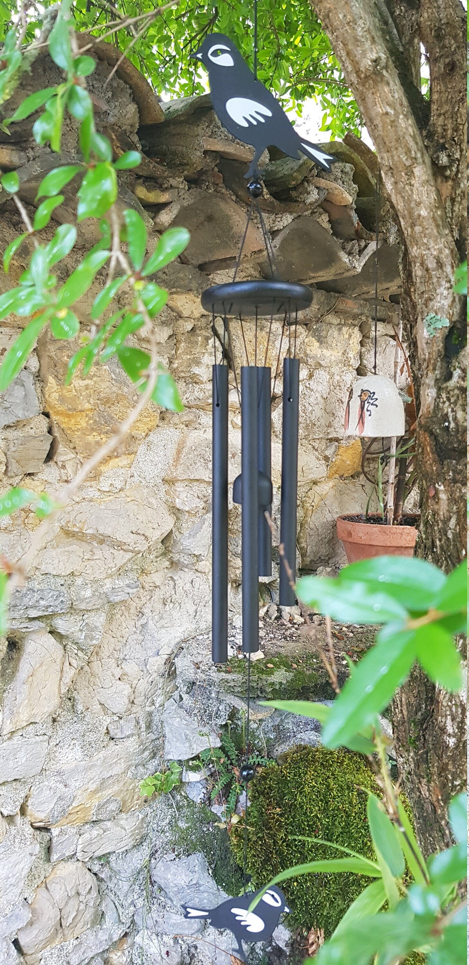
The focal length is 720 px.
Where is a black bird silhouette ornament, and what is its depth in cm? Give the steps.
Pixel: (250, 105)
Endpoints: (201, 46), (325, 170)
Size in pixels = √((325 − 201)² + (170 − 46)²) = 175 px
Real size ≈ 16.4 cm
Distance = focal length × real size ÷ size in pixels = 720 × 16.4 ÷ 175 = 67.5 cm
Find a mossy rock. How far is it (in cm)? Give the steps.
Pixel: (310, 813)
Endpoints: (302, 927), (314, 748)
Size in pixels = √((314 − 302)² + (927 − 748)²) = 179 px
Real size ≈ 25.2 cm
Distance = focal length × real size ÷ size in pixels = 720 × 25.2 ÷ 179 = 101.4 cm
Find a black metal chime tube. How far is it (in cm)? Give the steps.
Pixel: (220, 518)
Endpoints: (217, 660), (220, 365)
Size in pixels = √((220 − 217)² + (660 − 365)²) = 295 px
Real size ≈ 32.4 cm
Distance = focal length × real size ÷ size in pixels = 720 × 32.4 ÷ 295 = 79.1 cm
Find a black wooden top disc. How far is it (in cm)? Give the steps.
Pixel: (257, 298)
Endpoints: (202, 299), (312, 297)
Size in pixels = √((312 − 202)² + (299 − 297)²) = 110 px
Real size ≈ 10.8 cm
Distance = focal length × real size ÷ size in pixels = 720 × 10.8 ÷ 110 = 70.7 cm
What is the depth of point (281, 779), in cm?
104.1
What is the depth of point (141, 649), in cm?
115.4
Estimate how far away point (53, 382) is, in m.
1.03
